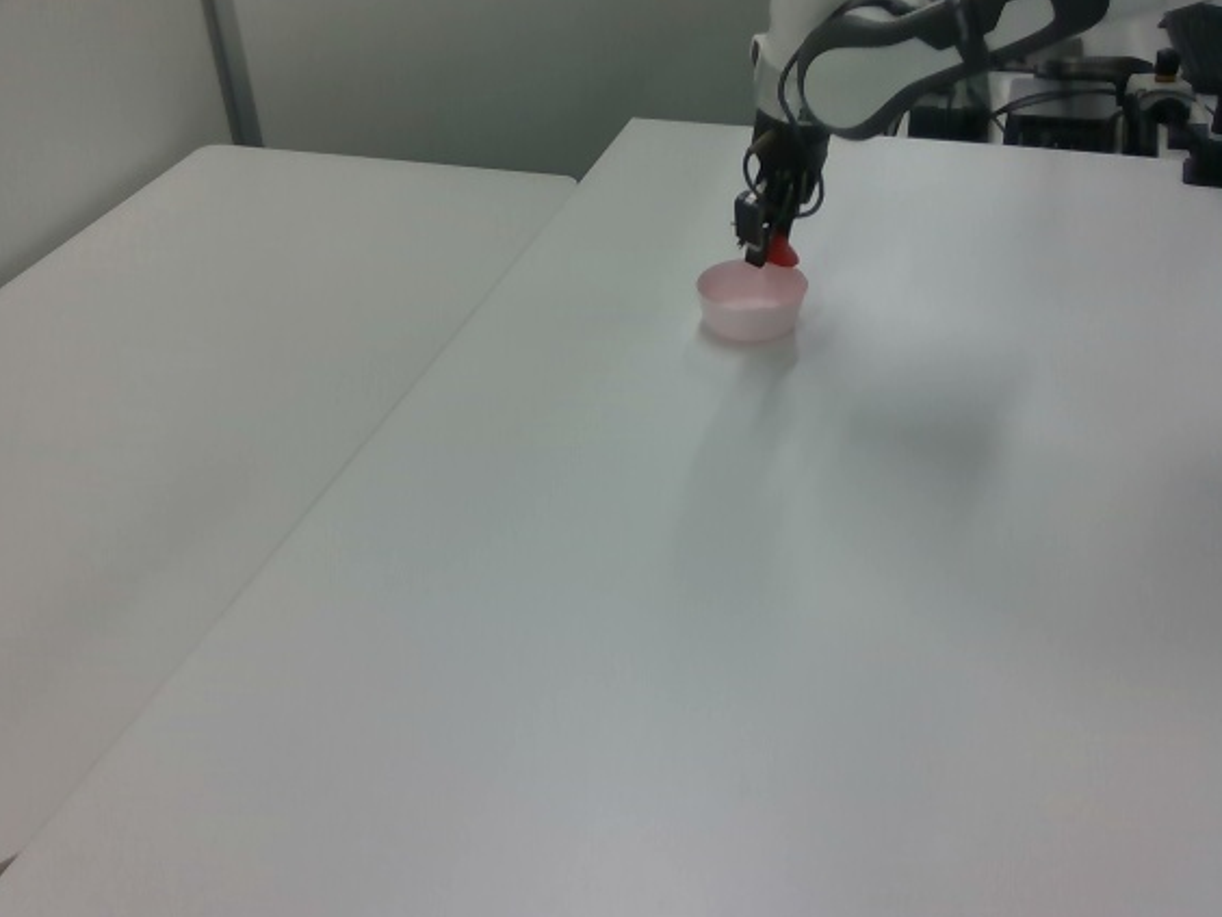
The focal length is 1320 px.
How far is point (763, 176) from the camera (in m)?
1.300
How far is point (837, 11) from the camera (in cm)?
115.3
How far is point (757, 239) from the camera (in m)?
1.330
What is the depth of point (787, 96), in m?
1.220
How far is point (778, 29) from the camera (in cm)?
119.0
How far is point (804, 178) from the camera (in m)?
1.329
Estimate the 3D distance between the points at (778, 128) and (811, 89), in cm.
16.8
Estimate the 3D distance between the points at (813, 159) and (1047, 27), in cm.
31.7
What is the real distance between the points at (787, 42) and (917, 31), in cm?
17.9
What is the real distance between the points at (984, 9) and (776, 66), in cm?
24.5
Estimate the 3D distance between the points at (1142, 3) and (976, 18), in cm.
11.6
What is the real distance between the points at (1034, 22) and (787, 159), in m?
0.319
